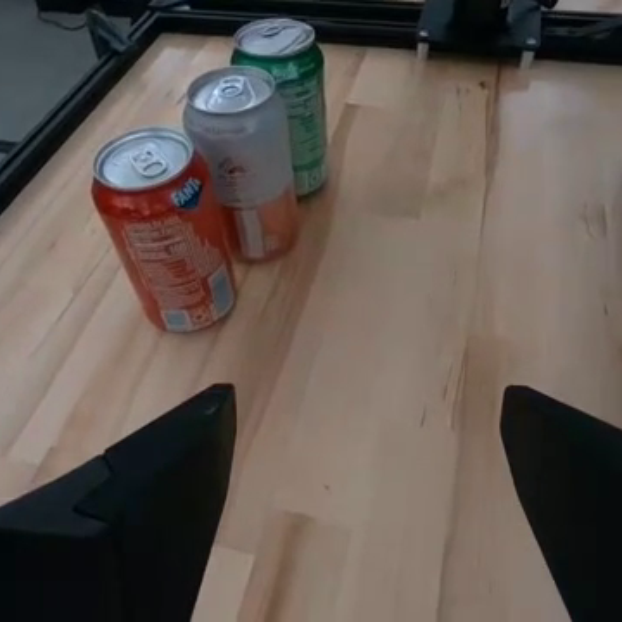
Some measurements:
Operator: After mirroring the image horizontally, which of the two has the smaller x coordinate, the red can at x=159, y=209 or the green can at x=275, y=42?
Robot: The green can.
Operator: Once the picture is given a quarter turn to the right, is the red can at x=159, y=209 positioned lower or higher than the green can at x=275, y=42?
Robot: Higher.
